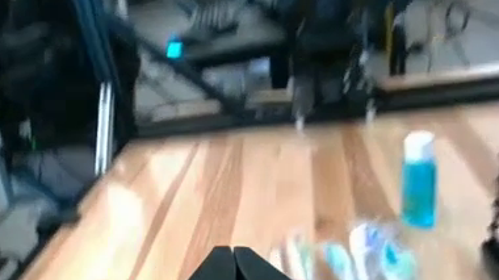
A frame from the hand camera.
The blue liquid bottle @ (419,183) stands 9 cm high.
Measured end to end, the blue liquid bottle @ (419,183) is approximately 9 cm.
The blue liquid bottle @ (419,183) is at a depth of 40 cm.
